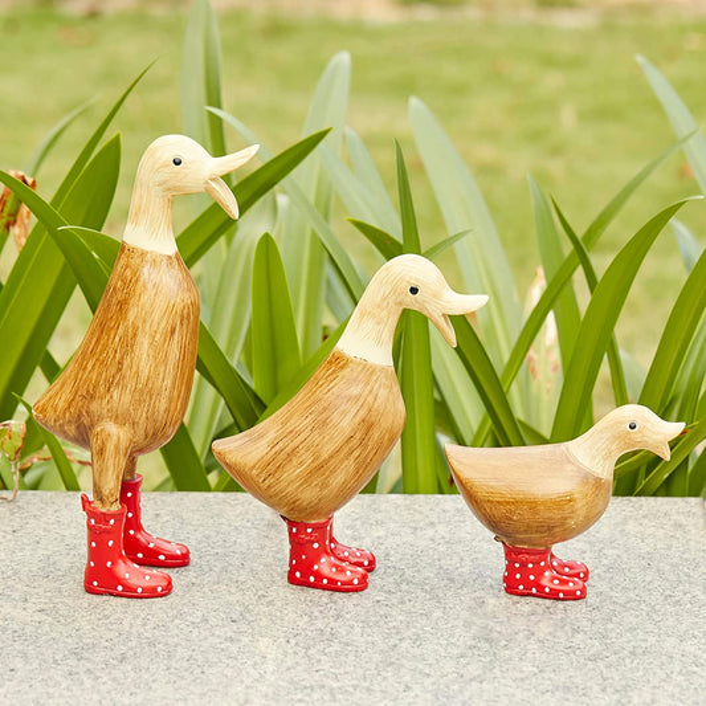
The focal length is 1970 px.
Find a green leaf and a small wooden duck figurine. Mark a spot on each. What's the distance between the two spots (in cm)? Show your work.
Green leaf: at (416, 366), depth ≈ 146.3 cm
Small wooden duck figurine: at (137, 370), depth ≈ 121.0 cm
Gap across the image ≈ 18.0 cm
Depth gap = 146.3 - 121.0 = 25.3 cm
Distance = √(gap across the image² + depth gap²) = √(18.0² + 25.3²) = 31.0 cm
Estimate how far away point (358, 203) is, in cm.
157.9
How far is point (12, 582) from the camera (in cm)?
128.8
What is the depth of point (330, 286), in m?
1.667
